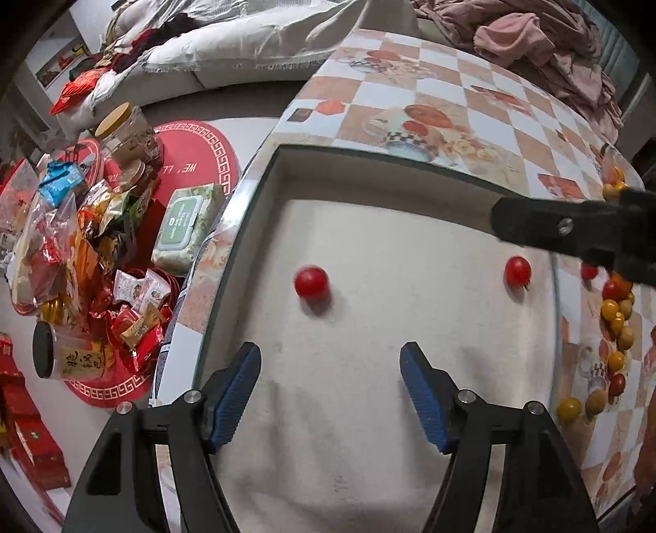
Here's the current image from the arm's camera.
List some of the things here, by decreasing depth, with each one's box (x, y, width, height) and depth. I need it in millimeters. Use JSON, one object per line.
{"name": "red candy wrapper", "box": [111, 305, 28, 34], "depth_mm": 306}
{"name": "white shallow box", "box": [198, 146, 361, 387], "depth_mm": 164}
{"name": "red cherry tomato", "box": [294, 266, 35, 34], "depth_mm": 142}
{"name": "red cherry tomato", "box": [504, 256, 27, 32], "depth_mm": 138}

